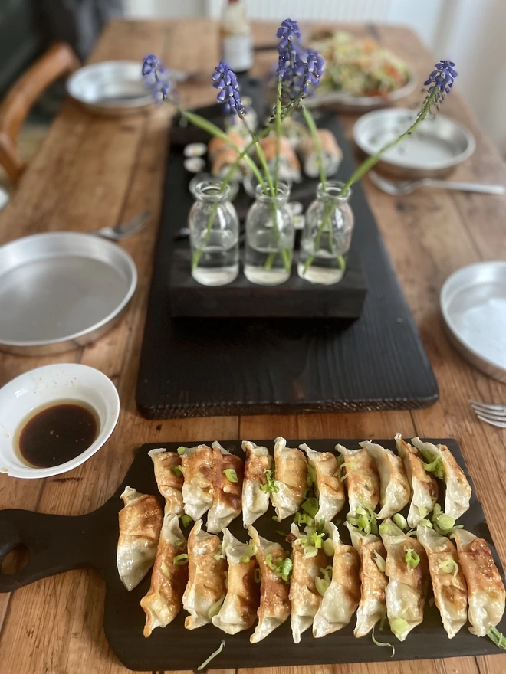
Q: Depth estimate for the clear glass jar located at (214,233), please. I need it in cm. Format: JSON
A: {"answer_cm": 71.2}
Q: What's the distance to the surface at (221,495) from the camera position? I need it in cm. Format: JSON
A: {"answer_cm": 60.8}
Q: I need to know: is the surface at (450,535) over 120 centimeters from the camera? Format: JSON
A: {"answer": false}
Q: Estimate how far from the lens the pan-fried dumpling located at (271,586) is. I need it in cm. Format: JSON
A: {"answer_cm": 56.3}
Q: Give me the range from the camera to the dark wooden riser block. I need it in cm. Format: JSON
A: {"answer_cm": 72.2}
